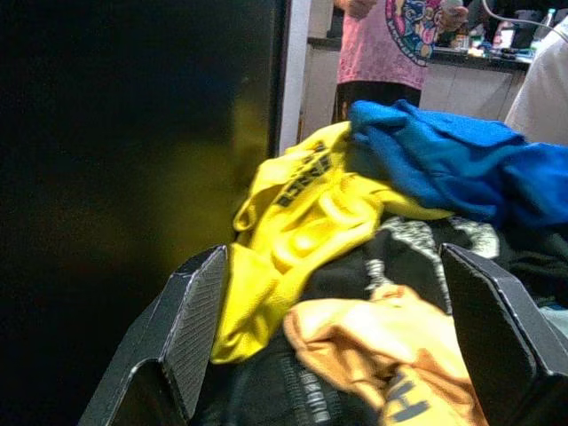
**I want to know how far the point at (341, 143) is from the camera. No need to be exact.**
32cm

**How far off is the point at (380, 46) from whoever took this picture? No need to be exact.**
107cm

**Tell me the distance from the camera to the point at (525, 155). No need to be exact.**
28cm

